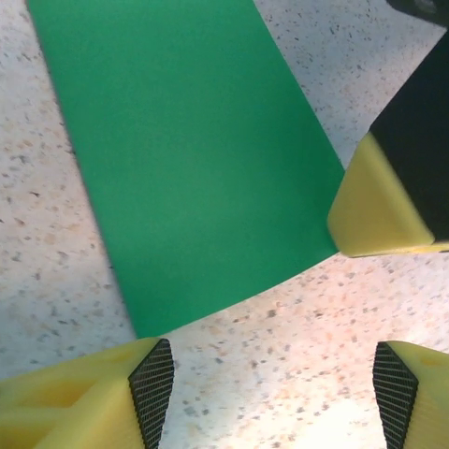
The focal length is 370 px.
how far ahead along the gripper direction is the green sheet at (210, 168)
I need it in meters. 0.098 m
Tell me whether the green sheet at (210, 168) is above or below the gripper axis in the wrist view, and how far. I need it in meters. Up: 0.018 m
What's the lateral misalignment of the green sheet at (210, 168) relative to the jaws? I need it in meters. Left: 0.030 m
